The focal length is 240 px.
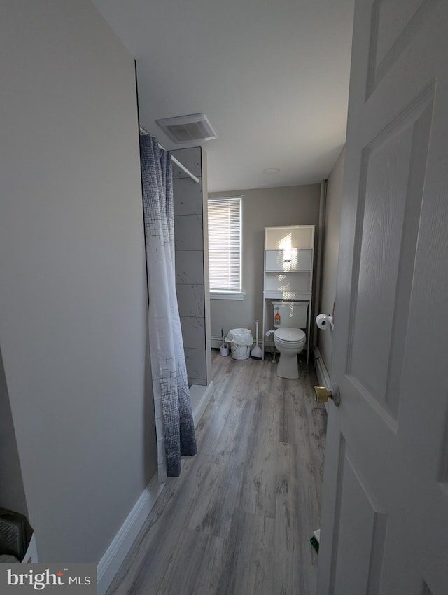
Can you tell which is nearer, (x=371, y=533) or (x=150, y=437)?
(x=371, y=533)

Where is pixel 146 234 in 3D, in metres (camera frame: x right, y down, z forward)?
(-0.41, -0.33, 1.29)

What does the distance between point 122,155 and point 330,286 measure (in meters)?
2.20

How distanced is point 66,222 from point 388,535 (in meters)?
1.19

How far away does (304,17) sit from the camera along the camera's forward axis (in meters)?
1.01

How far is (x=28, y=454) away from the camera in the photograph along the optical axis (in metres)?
0.73

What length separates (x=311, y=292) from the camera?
317 centimetres

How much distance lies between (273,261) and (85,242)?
2.54 metres

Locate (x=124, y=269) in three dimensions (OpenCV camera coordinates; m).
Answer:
(-0.46, -0.13, 1.13)

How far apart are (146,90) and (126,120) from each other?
48 centimetres

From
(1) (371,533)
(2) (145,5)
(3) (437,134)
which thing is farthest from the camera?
(2) (145,5)

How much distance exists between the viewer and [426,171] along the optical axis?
0.40 metres

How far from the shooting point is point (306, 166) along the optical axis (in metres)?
2.53

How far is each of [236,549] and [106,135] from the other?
1.98 meters

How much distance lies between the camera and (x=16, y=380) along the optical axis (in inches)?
27.1

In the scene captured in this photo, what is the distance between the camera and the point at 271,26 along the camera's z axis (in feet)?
3.43

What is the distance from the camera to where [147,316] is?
1.32m

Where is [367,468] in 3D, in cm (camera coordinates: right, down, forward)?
(34, 41, 58)

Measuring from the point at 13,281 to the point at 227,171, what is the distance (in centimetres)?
245

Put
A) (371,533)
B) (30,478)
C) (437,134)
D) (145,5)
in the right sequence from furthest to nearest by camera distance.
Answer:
(145,5) → (30,478) → (371,533) → (437,134)

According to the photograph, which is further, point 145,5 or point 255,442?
point 255,442

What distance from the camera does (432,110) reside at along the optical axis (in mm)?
397

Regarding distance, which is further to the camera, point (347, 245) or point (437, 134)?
point (347, 245)
